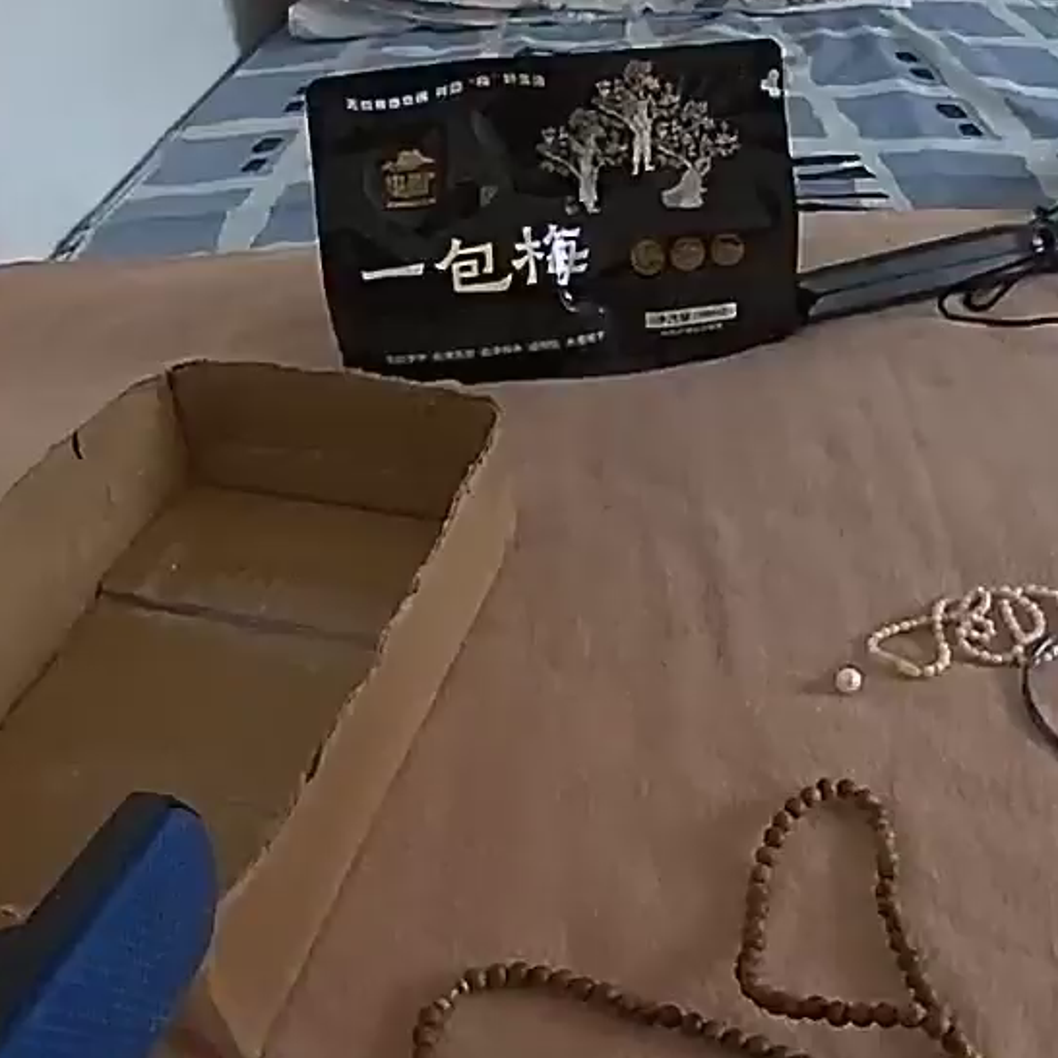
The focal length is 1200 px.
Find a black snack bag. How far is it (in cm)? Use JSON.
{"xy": [514, 216], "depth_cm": 56.9}
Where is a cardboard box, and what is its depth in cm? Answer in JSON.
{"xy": [223, 601], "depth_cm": 44.1}
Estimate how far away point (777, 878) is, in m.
0.347
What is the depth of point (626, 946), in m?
0.329
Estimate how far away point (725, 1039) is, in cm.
30.0
